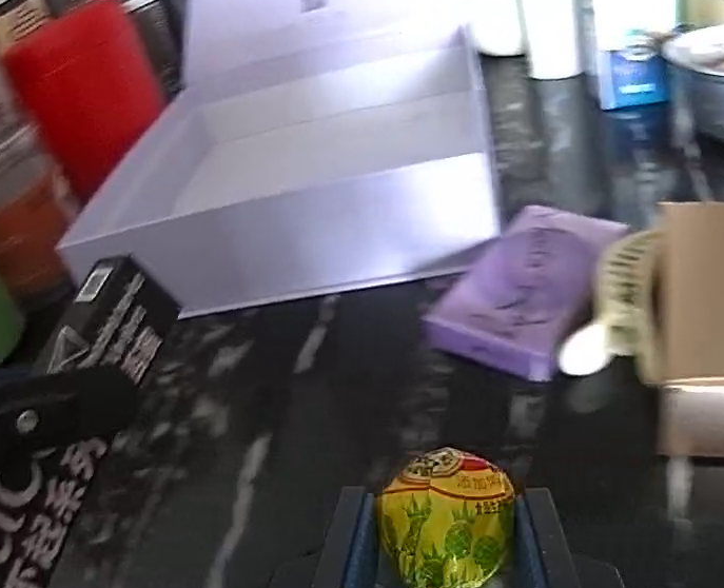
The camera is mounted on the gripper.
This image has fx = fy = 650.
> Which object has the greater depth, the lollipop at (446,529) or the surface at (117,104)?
surface at (117,104)
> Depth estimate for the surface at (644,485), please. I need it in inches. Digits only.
7.4
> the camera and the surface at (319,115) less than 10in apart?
no
